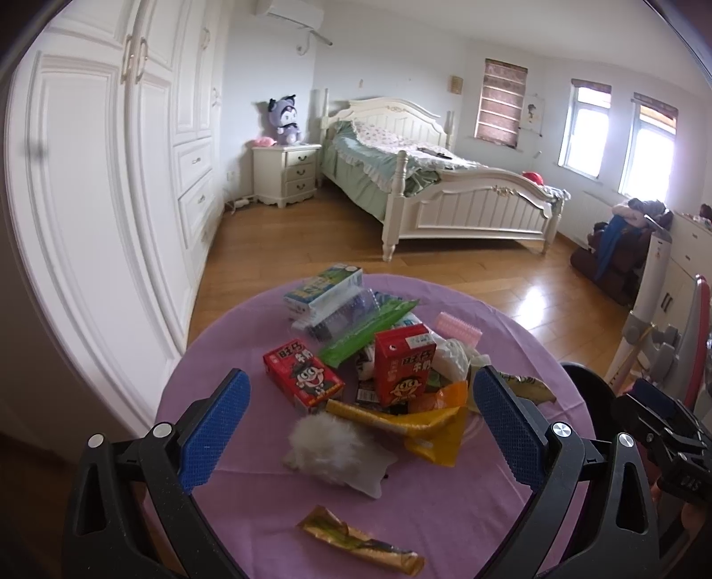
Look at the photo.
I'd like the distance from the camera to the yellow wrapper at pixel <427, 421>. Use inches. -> 9.6 inches
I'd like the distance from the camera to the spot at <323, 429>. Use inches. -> 8.6 inches
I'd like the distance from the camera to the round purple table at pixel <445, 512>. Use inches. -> 7.8 inches
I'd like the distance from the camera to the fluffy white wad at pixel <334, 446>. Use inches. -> 8.2 inches
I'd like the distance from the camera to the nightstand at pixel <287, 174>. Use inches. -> 94.6 inches
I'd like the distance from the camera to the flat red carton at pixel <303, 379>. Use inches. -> 11.3 inches
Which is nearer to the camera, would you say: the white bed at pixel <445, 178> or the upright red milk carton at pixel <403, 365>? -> The upright red milk carton
